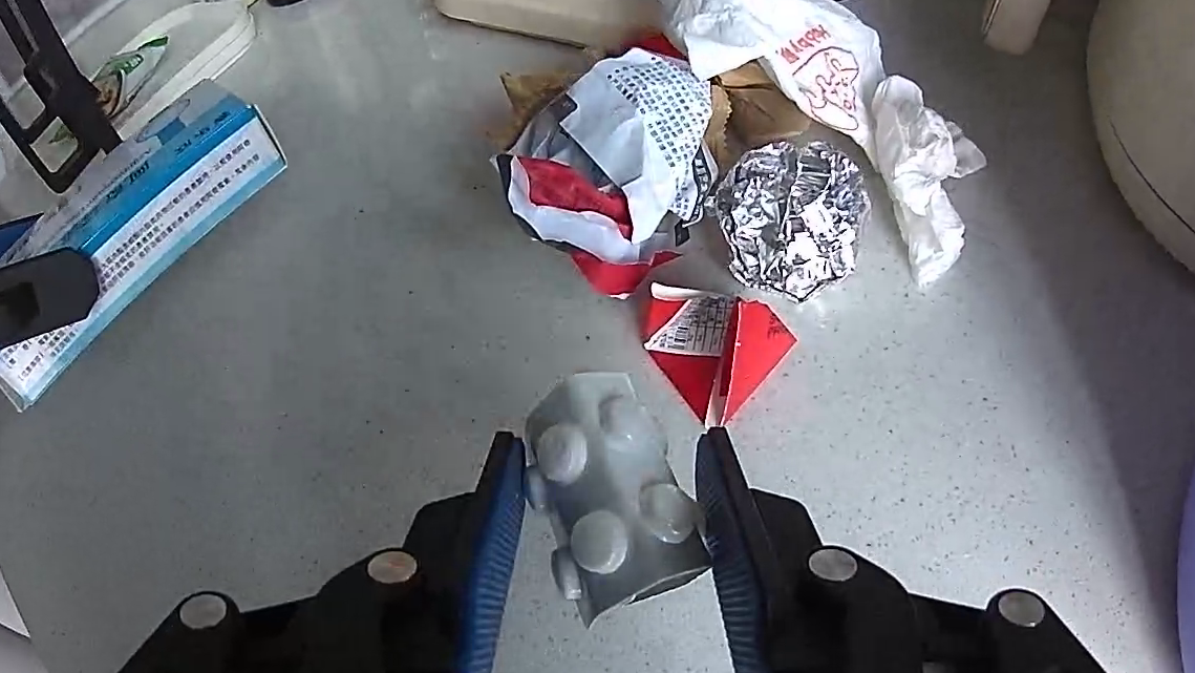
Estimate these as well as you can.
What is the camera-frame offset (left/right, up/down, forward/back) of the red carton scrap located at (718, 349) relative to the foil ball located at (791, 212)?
left: 0.020 m, down: 0.040 m, forward: 0.008 m

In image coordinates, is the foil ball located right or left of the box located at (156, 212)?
right

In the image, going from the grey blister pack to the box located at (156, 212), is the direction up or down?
up

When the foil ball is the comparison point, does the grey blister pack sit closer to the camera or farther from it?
closer

